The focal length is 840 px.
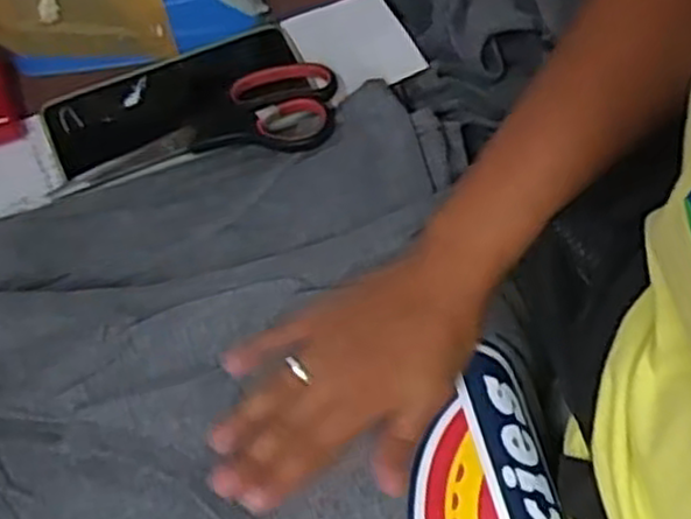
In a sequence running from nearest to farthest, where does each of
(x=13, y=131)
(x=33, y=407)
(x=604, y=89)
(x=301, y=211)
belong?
(x=604, y=89)
(x=33, y=407)
(x=301, y=211)
(x=13, y=131)

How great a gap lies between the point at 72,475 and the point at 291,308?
13.9 cm

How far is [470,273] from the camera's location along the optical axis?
0.418 meters

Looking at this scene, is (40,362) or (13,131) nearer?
(40,362)

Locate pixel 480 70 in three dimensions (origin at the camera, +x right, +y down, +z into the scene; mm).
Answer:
(93, -128, 579)

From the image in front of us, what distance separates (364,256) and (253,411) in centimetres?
10.7

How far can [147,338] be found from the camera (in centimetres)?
45.5

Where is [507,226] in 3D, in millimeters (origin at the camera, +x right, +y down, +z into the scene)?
(81, -16, 413)

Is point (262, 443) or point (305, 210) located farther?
point (305, 210)

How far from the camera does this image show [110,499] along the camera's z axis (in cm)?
41.6

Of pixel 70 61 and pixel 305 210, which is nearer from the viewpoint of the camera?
pixel 305 210

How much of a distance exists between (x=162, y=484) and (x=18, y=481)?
71mm

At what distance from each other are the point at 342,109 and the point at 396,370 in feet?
0.628

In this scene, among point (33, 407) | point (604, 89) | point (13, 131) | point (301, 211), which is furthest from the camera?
point (13, 131)

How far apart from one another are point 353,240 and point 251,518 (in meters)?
0.161

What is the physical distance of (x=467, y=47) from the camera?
0.577 meters

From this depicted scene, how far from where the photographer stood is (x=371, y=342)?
42.6cm

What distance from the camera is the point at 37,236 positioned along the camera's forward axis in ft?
1.602

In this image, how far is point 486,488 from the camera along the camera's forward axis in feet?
1.357

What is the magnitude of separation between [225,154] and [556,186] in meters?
0.218

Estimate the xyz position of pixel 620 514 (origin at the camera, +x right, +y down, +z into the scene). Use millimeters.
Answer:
(101, 94, 297)

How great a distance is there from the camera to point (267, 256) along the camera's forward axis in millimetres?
478

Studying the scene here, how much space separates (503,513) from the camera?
0.407 metres
